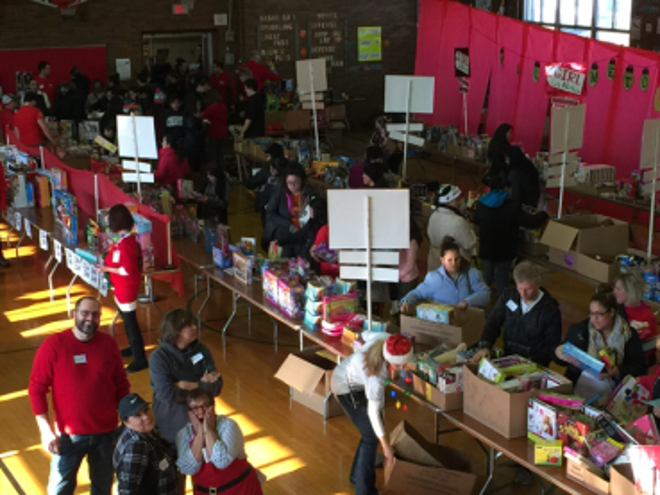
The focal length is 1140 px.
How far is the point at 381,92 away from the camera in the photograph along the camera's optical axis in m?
25.4

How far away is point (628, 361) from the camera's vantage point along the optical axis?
298 inches

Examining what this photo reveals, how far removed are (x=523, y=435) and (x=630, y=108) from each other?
9.98 meters

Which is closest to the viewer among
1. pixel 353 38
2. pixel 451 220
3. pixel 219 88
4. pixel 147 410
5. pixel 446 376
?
pixel 147 410

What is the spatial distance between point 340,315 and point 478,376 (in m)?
1.94

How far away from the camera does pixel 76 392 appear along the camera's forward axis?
263 inches

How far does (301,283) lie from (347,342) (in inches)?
45.4

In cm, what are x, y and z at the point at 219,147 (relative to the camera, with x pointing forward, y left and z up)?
(1735, 166, 150)

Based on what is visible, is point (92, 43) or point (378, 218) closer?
point (378, 218)

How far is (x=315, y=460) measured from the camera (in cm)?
867

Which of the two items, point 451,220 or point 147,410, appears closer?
point 147,410

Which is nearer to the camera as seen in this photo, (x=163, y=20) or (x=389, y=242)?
(x=389, y=242)

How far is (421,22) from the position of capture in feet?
71.8

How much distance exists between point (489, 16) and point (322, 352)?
1083 centimetres

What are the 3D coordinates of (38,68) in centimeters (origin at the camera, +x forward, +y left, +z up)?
(2243, 560, 343)

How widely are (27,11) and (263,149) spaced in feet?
24.4

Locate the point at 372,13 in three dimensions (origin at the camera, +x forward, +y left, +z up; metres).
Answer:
(25.04, -0.93, 5.05)

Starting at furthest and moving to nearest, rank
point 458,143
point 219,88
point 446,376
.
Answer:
point 219,88
point 458,143
point 446,376

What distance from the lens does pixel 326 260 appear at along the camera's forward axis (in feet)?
33.2

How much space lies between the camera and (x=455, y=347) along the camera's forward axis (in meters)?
8.27

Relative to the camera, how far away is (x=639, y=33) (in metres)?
19.7

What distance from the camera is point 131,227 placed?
33.2ft

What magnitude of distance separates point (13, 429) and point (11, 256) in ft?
19.4
